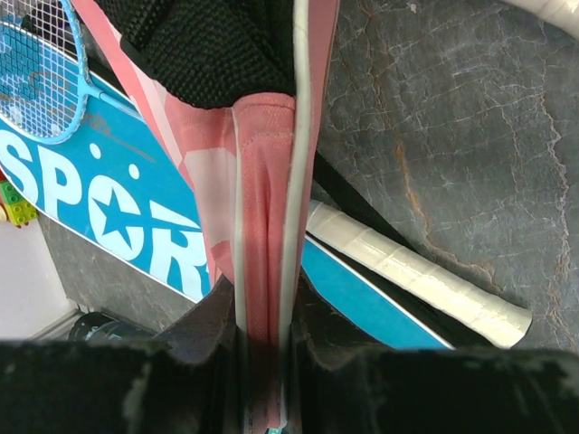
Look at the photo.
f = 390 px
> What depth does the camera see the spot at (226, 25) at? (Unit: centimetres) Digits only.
7.9
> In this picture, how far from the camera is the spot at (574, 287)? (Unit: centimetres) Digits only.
24.5
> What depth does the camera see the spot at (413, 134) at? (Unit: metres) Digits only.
0.254
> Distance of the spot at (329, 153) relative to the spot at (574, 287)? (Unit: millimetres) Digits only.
176
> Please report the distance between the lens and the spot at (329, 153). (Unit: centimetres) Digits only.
29.0
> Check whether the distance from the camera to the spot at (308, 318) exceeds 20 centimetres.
no
